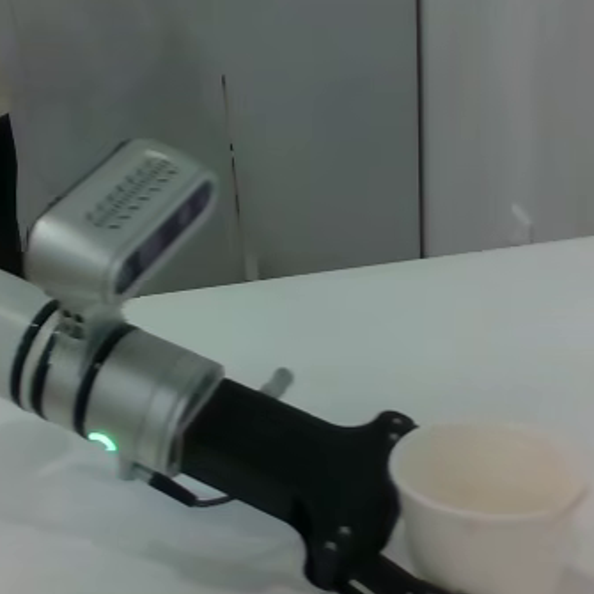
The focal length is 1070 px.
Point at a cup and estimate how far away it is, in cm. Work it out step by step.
Location: (493, 495)
Edge pixels: (408, 543), (571, 543)
Apparent span = 571 - 408 = 163 px
Actual span ≈ 6.3 cm
Distance from the camera = focal length · actual span / apparent span = 1070 · 6.3 / 163 = 41.4 cm
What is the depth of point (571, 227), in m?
1.401
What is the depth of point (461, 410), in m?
0.647
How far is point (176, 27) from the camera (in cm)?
201.4
